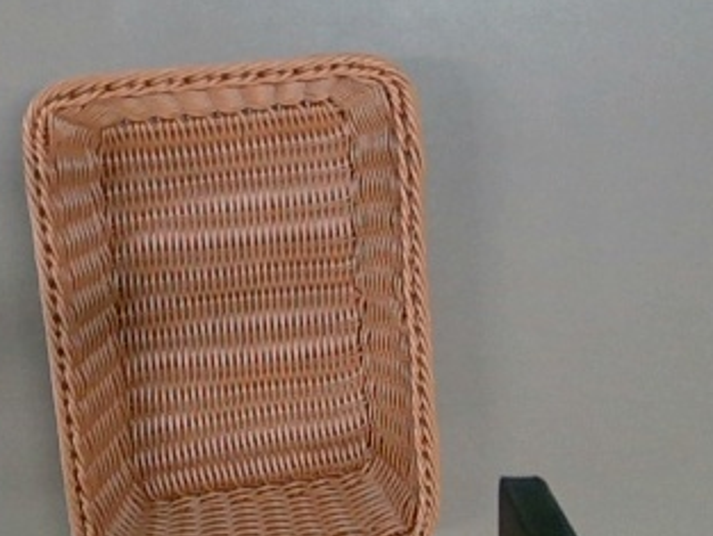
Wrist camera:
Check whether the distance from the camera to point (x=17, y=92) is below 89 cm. yes
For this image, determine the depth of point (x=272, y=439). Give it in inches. about 25 in
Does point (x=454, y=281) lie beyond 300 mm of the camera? yes
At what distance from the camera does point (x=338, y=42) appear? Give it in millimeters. about 579 mm
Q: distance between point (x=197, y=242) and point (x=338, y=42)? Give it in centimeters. about 17 cm
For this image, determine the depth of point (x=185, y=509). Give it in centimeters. about 64 cm
